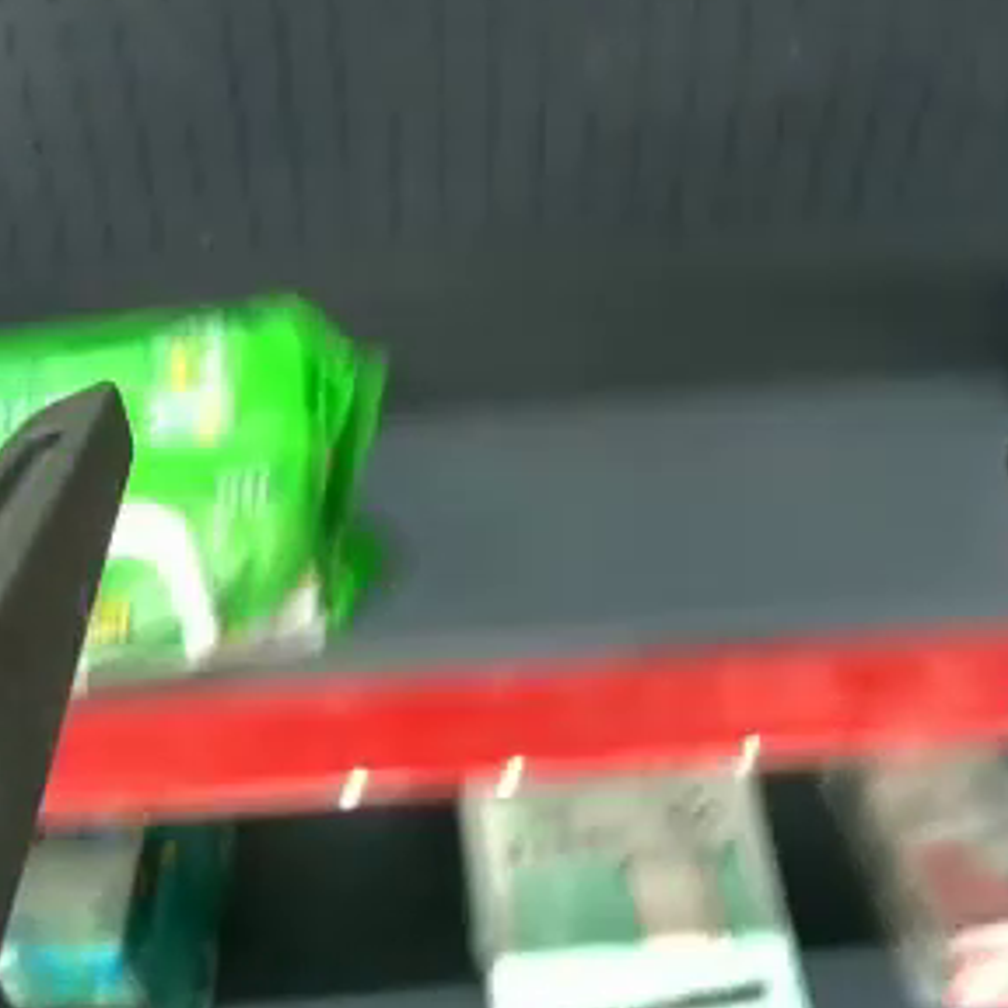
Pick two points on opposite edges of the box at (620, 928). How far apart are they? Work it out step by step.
Physical size ≈ 18.5 cm
Edges: (476, 936), (787, 920)
Size in the image = √((787 − 476)² + (936 − 920)²) = 311 px
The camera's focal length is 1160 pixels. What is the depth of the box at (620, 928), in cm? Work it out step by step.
Depth = focal length × physical size ÷ size in the image = 1160 × 18.5 ÷ 311 = 69.0 cm
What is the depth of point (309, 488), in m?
0.327
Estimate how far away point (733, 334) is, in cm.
52.4
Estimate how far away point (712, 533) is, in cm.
42.7
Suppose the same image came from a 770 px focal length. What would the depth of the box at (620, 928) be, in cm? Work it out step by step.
Depth = focal length × physical size ÷ size in the image = 770 × 18.5 ÷ 311 = 45.8 cm
